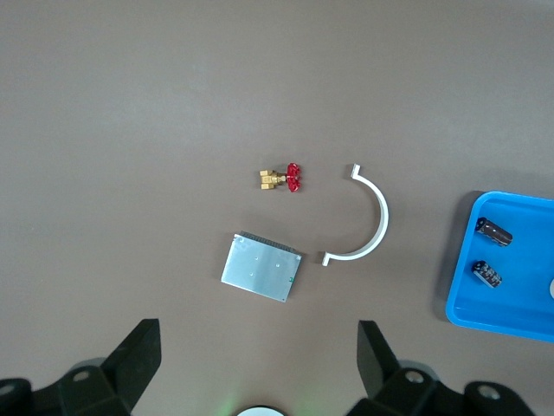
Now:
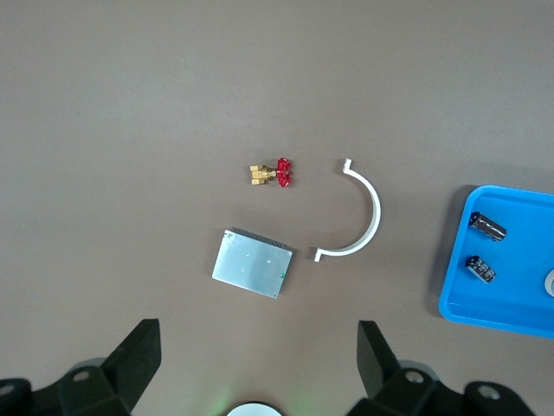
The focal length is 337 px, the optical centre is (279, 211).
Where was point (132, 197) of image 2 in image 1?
[142, 200]
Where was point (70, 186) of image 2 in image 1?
[80, 190]
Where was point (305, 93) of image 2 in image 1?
[314, 99]
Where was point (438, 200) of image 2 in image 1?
[445, 206]
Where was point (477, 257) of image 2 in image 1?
[483, 262]
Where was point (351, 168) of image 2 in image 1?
[359, 174]
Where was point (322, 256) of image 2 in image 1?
[330, 260]
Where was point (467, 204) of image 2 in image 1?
[474, 209]
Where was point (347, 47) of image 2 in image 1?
[356, 54]
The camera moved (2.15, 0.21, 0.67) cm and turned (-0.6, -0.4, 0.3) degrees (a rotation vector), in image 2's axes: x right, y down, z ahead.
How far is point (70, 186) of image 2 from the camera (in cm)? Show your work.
In image 1: (80, 190)
Lens distortion: small
Without the rotation = (80, 190) rotated by (0.6, 0.4, -0.3) degrees = (83, 188)
Shift in x = 83 - 70 = 13 px
Pixels from centre = 83 - 279 = -196 px
Depth = (focal length · move right - pixels from centre · move ahead) / shift = (337 · 2.15 - (-196) · 0.67) / 13 = (724.55 - (-131.32)) / 13 = 855.87 / 13 = 65.8 cm
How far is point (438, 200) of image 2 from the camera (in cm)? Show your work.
In image 1: (445, 206)
Lens distortion: small
Without the rotation = (445, 206) rotated by (0.6, 0.4, -0.3) degrees = (448, 202)
Shift in x = 448 - 438 = 10 px
Pixels from centre = 448 - 279 = 169 px
Depth = (focal length · move right - pixels from centre · move ahead) / shift = (337 · 2.15 - 169 · 0.67) / 10 = (724.55 - 113.23) / 10 = 611.32 / 10 = 61.1 cm
